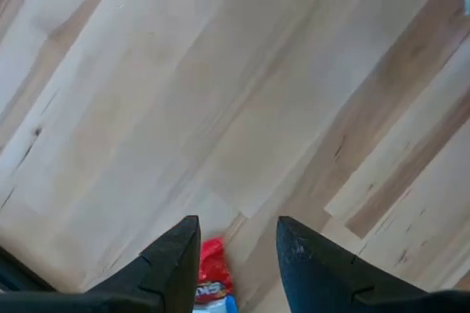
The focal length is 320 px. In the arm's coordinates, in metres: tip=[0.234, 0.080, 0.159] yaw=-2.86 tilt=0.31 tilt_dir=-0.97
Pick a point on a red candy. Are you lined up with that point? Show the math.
Red candy: pixel (214, 288)
Going straight down, the gripper lands at: (244, 187)
Gap right in the image ≈ -0.025 m
Gap up in the image ≈ -0.087 m
Image right, in the arm's axes = (cos(yaw), sin(yaw)) = (cos(-2.86), sin(-2.86)) = (-0.961, -0.278)
Image up, in the arm's axes = (-sin(yaw), cos(yaw)) = (0.278, -0.961)
Move = gap right · image right + gap up · image up = -0.025 · (-0.961, -0.278) + (-0.087) · (0.278, -0.961) = (0.000, 0.091) m
Target = tip + move = (0.234, 0.080) + (0.000, 0.091) = (0.234, 0.171) m
Length of the move = √(0.000² + 0.091²) = 0.091 m
Lined up (within 0.02 m)? 0.091 ≥ 0.02, so no
